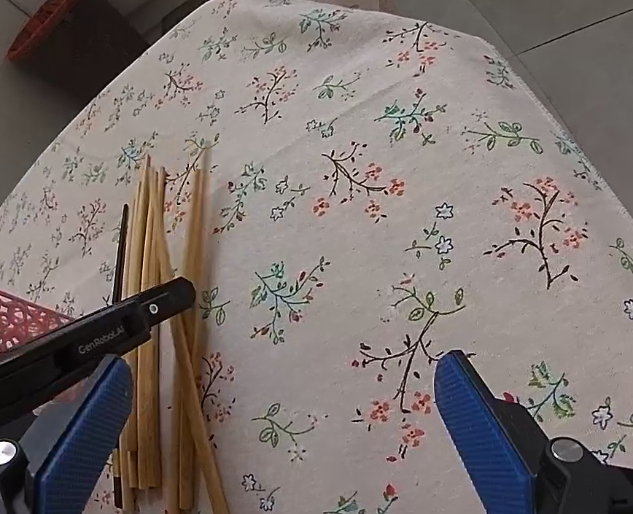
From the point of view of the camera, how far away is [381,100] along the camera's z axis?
266 millimetres

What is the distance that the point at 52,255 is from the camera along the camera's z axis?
38.4cm

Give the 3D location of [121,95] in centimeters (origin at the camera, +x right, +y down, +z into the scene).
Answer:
(-19.7, -16.4, 40.7)

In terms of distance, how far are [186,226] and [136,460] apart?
0.163 m

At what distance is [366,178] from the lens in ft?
0.821

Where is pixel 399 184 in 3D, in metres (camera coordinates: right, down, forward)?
(0.045, -0.039, 0.239)

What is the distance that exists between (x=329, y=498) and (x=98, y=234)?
29.0 centimetres

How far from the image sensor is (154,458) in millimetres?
241

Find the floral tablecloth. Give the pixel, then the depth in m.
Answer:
(439,214), 0.222 m

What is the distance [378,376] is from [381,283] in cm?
4.6

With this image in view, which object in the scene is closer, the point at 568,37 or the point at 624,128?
the point at 624,128

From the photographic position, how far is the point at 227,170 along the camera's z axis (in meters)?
0.306

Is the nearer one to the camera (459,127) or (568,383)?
(568,383)

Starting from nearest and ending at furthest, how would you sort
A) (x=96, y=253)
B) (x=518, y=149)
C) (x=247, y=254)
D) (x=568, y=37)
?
(x=518, y=149), (x=247, y=254), (x=96, y=253), (x=568, y=37)

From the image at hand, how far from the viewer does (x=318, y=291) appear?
9.38 inches

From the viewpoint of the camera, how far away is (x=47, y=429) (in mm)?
72

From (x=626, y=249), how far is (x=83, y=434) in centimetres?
22.6

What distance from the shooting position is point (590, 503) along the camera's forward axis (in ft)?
0.190
